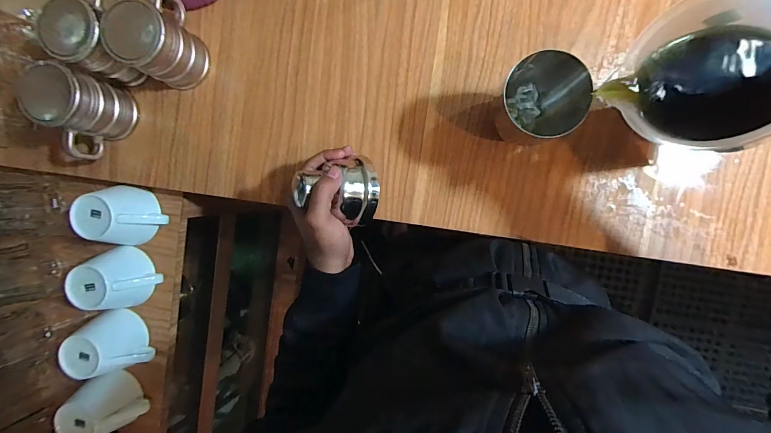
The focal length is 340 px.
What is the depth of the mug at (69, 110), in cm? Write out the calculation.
Opposite edges: (17, 78), (133, 131)
Physical size ≈ 15.7 cm
Size in pixels = √((133 − 17)² + (131 − 78)²) = 128 px
Depth = focal length × physical size / size in pixels = 340 × 15.7 / 128 = 41.7 cm
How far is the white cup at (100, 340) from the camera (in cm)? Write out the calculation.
Opposite edges: (57, 356), (148, 330)
Physical size ≈ 13.3 cm
Size in pixels = √((148 − 57)² + (356 − 330)²) = 95 px
Depth = focal length × physical size / size in pixels = 340 × 13.3 / 95 = 47.6 cm
